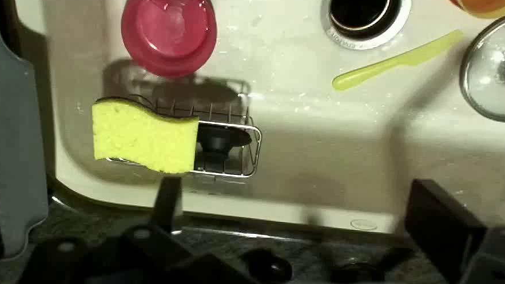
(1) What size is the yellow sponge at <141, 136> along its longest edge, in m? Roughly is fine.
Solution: Roughly 0.12 m at its longest.
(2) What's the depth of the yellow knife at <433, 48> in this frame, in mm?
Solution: Roughly 561 mm from the viewpoint.
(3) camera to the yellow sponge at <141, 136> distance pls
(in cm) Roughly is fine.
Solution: Its depth is about 46 cm.
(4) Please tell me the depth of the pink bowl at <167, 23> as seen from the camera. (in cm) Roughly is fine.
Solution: The depth is 56 cm.
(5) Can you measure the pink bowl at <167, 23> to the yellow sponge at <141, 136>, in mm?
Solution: Looks like 181 mm.
